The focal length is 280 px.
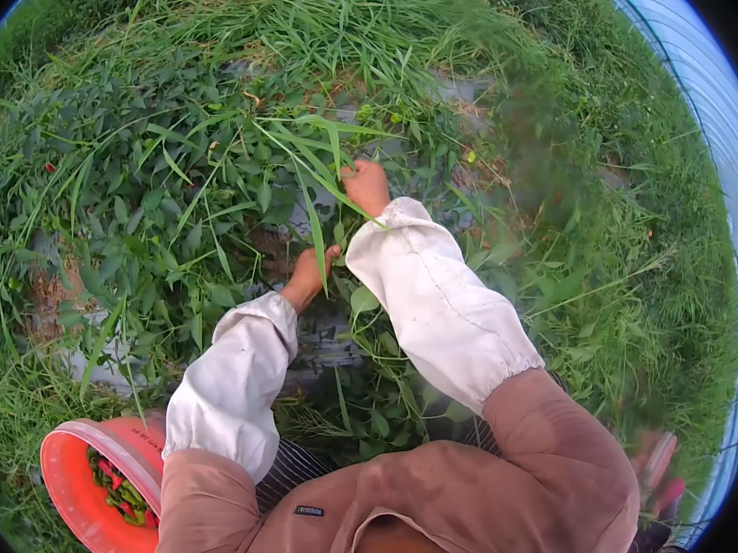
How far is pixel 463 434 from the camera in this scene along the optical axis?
0.401 meters

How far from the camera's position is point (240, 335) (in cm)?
31.7

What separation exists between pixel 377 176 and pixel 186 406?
1.357 feet

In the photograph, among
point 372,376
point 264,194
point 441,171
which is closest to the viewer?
point 264,194

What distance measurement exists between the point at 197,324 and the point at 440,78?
0.924 metres

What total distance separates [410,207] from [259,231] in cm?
34.9

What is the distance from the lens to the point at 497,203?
67.3 centimetres

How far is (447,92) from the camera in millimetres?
727

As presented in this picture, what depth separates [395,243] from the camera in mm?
378

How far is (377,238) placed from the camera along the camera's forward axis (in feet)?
1.339

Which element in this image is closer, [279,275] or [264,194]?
[264,194]

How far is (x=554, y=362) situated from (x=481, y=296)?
355mm

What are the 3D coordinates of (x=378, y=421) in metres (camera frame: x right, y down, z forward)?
(0.016, 0.207, 0.368)

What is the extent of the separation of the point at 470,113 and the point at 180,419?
992mm

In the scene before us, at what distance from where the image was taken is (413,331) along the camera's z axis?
0.349 meters

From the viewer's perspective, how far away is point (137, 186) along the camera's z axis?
38.2 centimetres

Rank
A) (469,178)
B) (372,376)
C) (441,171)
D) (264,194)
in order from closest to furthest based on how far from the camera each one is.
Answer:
(264,194), (372,376), (441,171), (469,178)

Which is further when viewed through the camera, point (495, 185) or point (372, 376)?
point (495, 185)

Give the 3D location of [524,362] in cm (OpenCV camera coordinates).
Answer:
(15.3, 8.3, 23.7)

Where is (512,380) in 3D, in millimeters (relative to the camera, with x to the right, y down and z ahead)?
(138, 98, 232)

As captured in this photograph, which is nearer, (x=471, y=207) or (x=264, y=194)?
(x=264, y=194)

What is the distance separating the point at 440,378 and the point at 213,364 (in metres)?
0.257

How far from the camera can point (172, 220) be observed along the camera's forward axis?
0.348 metres
